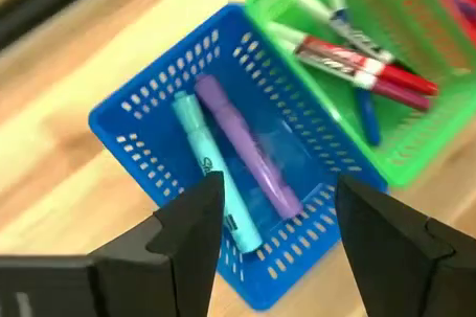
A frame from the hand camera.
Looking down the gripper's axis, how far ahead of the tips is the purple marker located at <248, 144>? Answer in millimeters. 124 millimeters along the approach axis.
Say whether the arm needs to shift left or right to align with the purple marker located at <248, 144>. Left, that's it.
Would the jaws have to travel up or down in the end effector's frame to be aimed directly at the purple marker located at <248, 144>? The gripper should go down.
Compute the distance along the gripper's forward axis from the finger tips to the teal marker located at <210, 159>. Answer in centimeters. 11.5 centimeters ahead.
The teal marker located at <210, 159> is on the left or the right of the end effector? Left, I think.
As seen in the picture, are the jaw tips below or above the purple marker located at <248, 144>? In the picture, the jaw tips are below the purple marker located at <248, 144>.
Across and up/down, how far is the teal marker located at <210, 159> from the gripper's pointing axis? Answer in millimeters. Move the gripper 41 millimeters left and 42 millimeters down.
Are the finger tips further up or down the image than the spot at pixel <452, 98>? The finger tips are further down in the image.
